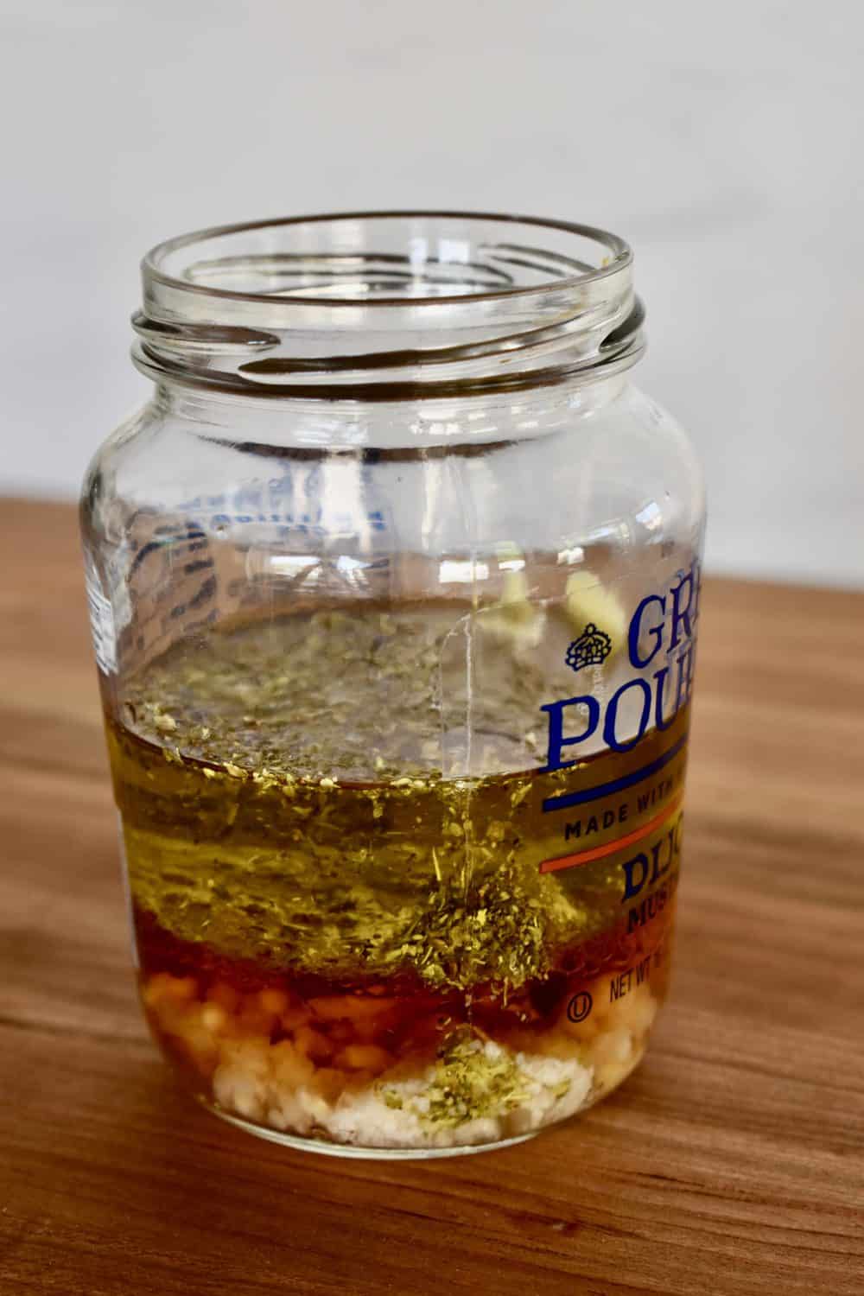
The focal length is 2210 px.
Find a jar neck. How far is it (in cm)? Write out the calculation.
Pixel: (390, 310)
Edges: (134, 318), (638, 306)
Apparent span = √((638 − 134)² + (318 − 306)²) = 504 px
Actual span ≈ 6.6 cm
Depth = focal length × actual span / apparent span = 2210 × 6.6 / 504 = 28.9 cm
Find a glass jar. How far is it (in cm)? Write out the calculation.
Pixel: (399, 673)
Edges: (386, 212), (406, 1153)
Apparent span = √((406 − 386)² + (1153 − 212)²) = 941 px
Actual span ≈ 12.7 cm
Depth = focal length × actual span / apparent span = 2210 × 12.7 / 941 = 29.8 cm
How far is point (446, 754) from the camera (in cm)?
29.4
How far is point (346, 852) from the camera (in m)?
0.290
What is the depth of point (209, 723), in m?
0.301
